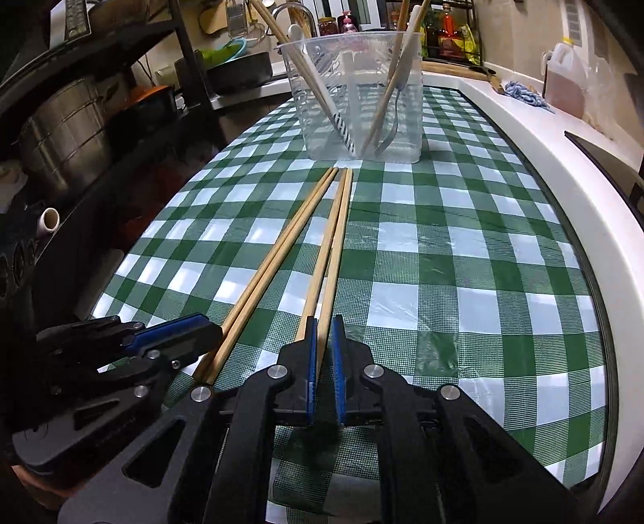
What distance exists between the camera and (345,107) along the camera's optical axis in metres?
0.234

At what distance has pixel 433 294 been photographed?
149mm

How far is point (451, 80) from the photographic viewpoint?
473mm

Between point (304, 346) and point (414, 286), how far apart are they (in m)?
0.092

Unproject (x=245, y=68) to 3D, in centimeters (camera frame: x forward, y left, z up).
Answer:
(55.1, 23.1, 59.1)

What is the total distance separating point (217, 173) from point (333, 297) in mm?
279

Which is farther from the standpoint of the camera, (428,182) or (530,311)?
(428,182)

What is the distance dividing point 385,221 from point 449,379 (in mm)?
133

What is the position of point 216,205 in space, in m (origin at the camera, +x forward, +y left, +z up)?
(0.265, 0.123, 0.068)

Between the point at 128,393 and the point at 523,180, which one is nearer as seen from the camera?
the point at 128,393

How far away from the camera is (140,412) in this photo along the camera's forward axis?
6.7 cm

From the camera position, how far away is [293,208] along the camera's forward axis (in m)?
0.232

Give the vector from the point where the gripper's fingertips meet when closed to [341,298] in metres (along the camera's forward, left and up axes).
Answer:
(0.031, -0.012, 0.014)

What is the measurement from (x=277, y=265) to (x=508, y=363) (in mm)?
173

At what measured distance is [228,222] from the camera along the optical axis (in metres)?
0.237

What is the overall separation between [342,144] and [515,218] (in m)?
0.207

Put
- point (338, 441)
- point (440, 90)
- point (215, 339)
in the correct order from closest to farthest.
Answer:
1. point (338, 441)
2. point (215, 339)
3. point (440, 90)

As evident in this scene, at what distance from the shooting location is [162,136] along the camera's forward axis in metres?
0.577

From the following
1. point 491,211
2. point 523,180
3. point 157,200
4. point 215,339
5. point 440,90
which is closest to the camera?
point 215,339

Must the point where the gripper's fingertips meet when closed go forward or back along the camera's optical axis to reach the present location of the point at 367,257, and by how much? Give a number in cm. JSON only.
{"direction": "forward", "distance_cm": 4.9}

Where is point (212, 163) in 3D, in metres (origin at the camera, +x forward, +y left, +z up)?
(0.363, 0.184, 0.169)

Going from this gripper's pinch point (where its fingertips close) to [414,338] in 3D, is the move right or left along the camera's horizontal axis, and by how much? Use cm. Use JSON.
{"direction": "right", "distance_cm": 5.3}

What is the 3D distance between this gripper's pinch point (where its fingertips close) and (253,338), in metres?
0.049

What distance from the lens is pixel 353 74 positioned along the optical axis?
200mm

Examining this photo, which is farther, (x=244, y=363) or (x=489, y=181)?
(x=489, y=181)

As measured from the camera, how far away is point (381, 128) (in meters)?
0.240

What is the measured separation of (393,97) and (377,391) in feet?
0.857
